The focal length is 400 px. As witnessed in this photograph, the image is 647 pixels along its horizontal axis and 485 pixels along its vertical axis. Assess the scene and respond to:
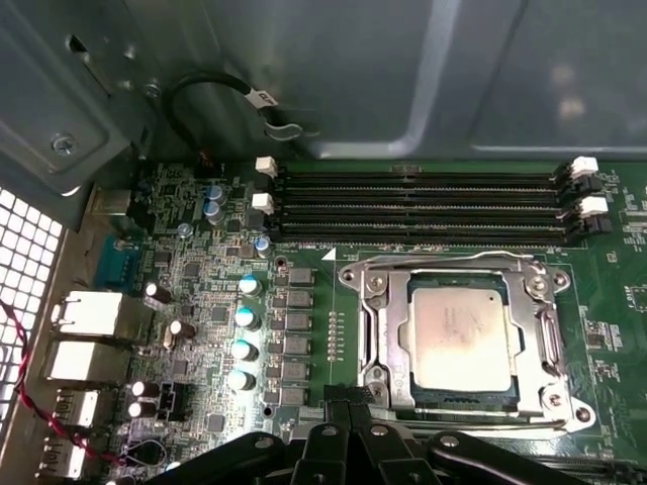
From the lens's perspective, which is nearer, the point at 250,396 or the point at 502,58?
the point at 502,58

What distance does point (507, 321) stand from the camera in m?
0.17

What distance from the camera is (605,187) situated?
19.3cm

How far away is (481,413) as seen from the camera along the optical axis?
6.17 inches

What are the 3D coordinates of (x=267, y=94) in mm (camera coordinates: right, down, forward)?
(-24, -66, 170)

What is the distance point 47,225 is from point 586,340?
0.23m

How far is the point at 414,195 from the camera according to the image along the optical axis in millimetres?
195

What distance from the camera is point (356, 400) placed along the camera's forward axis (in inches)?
6.23

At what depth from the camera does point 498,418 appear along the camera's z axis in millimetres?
157

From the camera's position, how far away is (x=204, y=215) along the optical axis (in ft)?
0.66

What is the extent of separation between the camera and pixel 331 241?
0.19m

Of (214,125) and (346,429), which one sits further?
(214,125)

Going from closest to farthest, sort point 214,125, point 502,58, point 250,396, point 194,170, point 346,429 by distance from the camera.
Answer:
1. point 346,429
2. point 502,58
3. point 250,396
4. point 214,125
5. point 194,170

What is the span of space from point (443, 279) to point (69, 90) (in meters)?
0.16

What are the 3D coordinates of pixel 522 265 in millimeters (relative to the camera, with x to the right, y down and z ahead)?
(89, 8, 177)

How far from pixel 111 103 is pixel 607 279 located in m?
0.22

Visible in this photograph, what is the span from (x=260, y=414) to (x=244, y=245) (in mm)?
77
